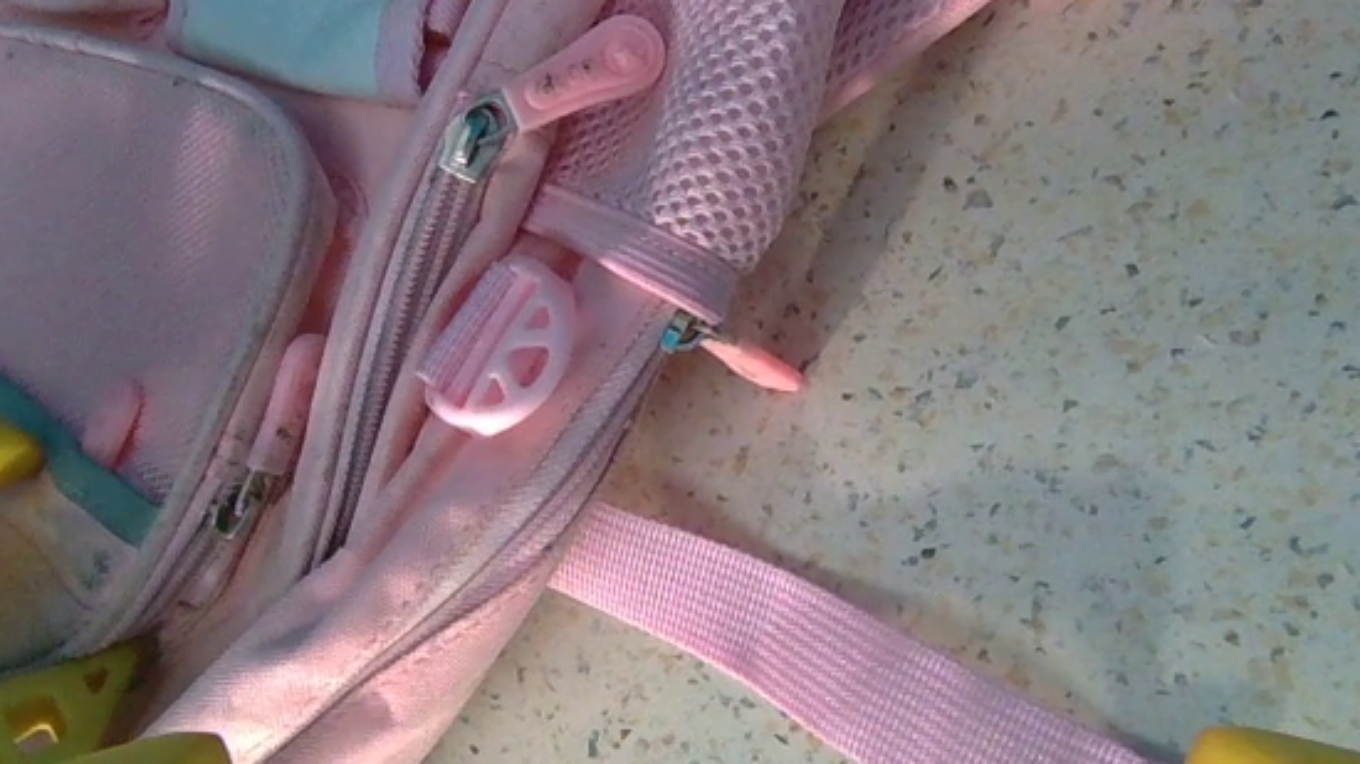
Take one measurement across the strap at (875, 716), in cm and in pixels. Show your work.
Real size: about 2.5 cm
Edge pixels: (852, 757), (917, 643)
Size in pixels = sqrt((917 - 852)^2 + (757 - 643)^2) = 131 px
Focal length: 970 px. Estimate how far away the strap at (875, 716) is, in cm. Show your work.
Depth = focal length * real size / size in pixels = 970 * 2.5 / 131 = 18.5 cm
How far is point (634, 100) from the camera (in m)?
0.18
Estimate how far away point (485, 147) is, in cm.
17.8
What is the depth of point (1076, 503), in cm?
17.3
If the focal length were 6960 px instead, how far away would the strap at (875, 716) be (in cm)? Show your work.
Depth = focal length * real size / size in pixels = 6960 * 2.5 / 131 = 132.8 cm
